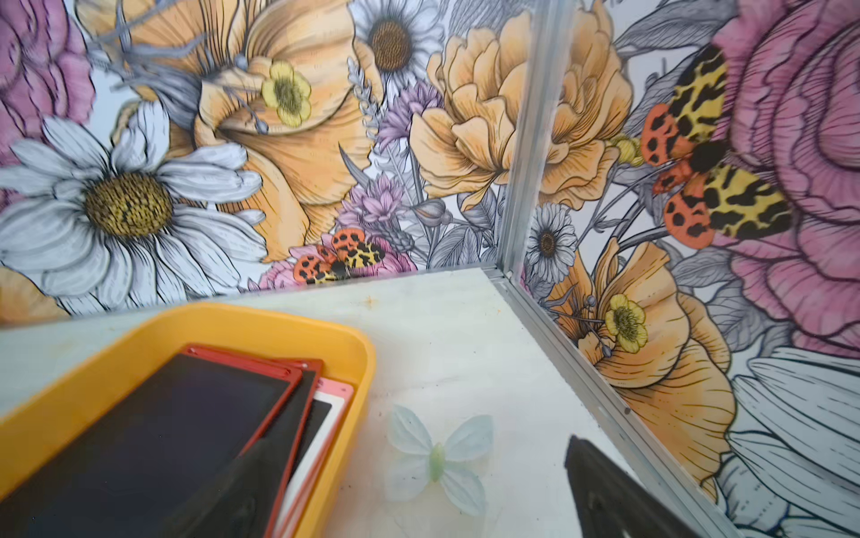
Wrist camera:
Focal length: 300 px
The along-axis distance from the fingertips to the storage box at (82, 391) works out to 13.0 centimeters.
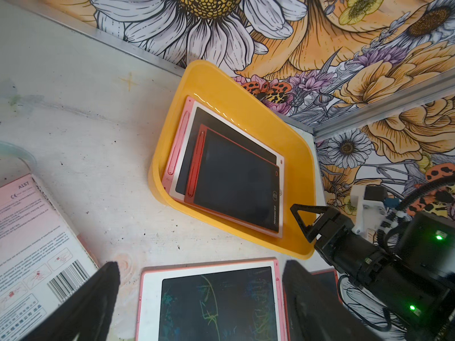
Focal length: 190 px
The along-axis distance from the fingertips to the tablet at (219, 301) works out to 12.1 centimeters.
